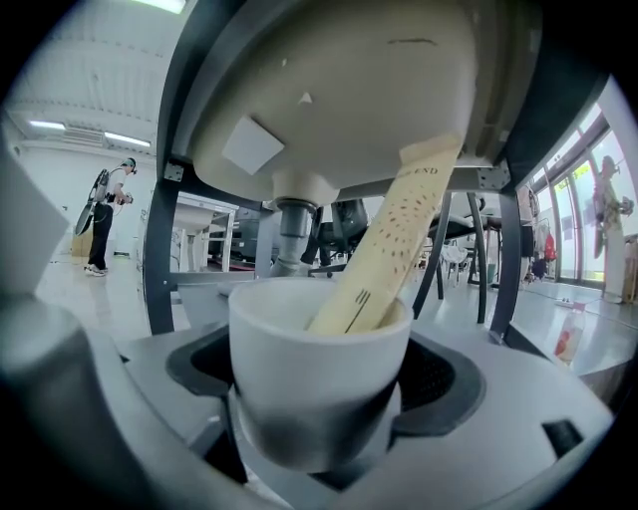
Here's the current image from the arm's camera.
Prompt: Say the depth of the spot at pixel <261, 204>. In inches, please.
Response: Approximately 20.0 inches.

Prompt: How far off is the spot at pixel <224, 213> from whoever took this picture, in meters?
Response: Close to 0.798 meters.

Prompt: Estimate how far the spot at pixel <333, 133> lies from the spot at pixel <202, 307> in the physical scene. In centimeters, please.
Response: That's roughly 32.3 centimeters.

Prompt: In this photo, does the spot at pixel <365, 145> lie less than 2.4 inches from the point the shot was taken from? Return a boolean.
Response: False

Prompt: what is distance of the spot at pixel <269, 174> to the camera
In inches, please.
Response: About 8.0 inches from the camera.

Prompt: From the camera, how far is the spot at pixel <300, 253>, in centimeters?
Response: Roughly 22.2 centimeters from the viewpoint.

